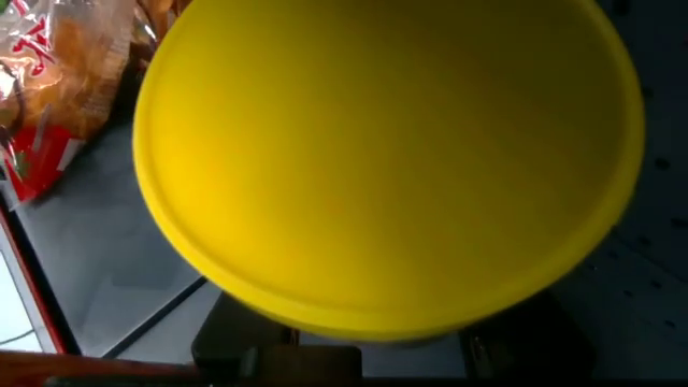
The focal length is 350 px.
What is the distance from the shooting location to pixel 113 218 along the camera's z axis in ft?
0.969

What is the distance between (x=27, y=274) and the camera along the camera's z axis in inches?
10.90

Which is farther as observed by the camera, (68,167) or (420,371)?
(68,167)

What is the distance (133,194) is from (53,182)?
8.1 cm

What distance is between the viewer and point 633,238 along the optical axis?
0.200 m

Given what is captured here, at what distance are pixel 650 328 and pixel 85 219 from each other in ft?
1.397

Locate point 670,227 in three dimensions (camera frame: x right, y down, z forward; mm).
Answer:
(166, 16, 180)

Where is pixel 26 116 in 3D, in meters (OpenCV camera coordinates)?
(-0.262, -0.065, 0.290)

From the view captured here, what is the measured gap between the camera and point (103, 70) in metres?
0.296

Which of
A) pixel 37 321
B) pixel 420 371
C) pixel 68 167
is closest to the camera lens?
pixel 420 371

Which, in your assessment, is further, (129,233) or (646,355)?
(129,233)

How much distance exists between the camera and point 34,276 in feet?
0.904

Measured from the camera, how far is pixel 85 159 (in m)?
0.329

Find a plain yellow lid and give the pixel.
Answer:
(388, 161)

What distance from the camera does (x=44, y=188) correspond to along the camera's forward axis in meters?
0.313

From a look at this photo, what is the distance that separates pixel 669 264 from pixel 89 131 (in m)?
0.448

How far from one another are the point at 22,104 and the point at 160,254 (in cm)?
16.9

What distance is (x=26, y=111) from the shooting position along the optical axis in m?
0.289
